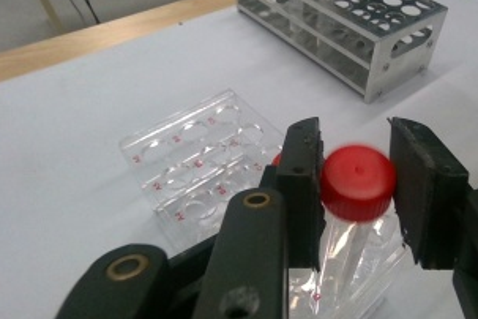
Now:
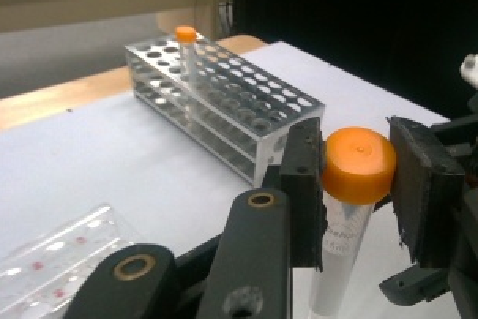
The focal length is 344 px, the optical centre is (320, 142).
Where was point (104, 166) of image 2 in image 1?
[216, 73]
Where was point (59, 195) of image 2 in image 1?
[179, 96]
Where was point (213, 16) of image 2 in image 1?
out of view
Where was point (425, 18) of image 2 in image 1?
out of view
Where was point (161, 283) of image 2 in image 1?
on the gripper
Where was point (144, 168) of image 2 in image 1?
[252, 76]
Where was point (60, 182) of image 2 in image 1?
[179, 85]
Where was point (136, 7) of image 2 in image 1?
out of view
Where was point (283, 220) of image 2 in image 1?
on the gripper
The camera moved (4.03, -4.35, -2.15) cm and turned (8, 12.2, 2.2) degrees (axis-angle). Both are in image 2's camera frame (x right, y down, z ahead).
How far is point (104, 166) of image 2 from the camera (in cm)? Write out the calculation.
Same point in image 1: (216, 73)
Lens distortion: small
Without the rotation = (216, 73) rotated by (-8, -12.2, -2.2) degrees = (130, 124)
Shift in y = 124 - 166 = -42 px
Pixels from centre = 124 - 142 = -18 px
Depth = (focal length × move down - pixels from centre × move ahead) / shift = (344 × (-4.35) - (-18) × (-2.15)) / (-42) = (-1496.4 - 38.7) / (-42) = -1535.1 / (-42) = 36.5 cm
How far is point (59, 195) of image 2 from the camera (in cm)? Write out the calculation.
Same point in image 1: (179, 96)
Lens distortion: small
Without the rotation = (179, 96) rotated by (-8, -12.2, -2.2) degrees = (84, 149)
Shift in y = 149 - 195 = -46 px
Pixels from centre = 149 - 142 = 7 px
Depth = (focal length × move down - pixels from centre × move ahead) / shift = (344 × (-4.35) - 7 × (-2.15)) / (-46) = (-1496.4 - (-15.05)) / (-46) = -1481.35 / (-46) = 32.2 cm
